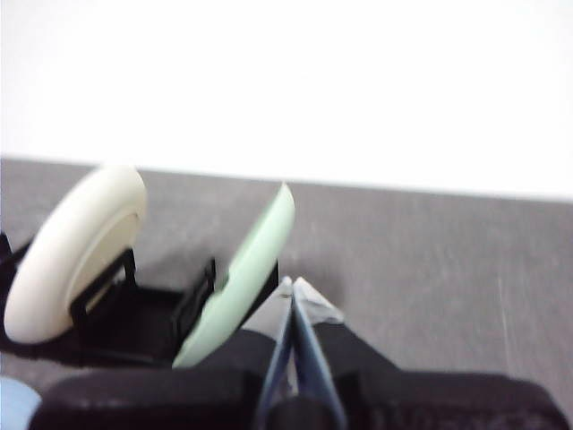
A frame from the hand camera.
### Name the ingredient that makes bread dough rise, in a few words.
Yeast

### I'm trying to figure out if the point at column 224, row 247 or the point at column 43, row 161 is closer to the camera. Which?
the point at column 224, row 247

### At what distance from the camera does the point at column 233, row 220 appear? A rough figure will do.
0.68 meters

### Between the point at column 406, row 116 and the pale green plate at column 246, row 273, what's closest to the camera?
the pale green plate at column 246, row 273

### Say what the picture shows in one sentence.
A gripper's view of a grey surface with a cream dish and a pale green plate standing in a black rack.

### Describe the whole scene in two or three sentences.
A black rack on a dark grey surface holds a cream dish and a pale green plate, with a plain white background behind. The tips of a gripper reach in from the bottom of the view, and part of a light blue object shows at the lower left corner.

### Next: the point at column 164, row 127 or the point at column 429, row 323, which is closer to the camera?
the point at column 429, row 323

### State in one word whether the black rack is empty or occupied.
Occupied

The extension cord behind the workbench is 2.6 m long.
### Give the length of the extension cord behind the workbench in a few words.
2.6 m

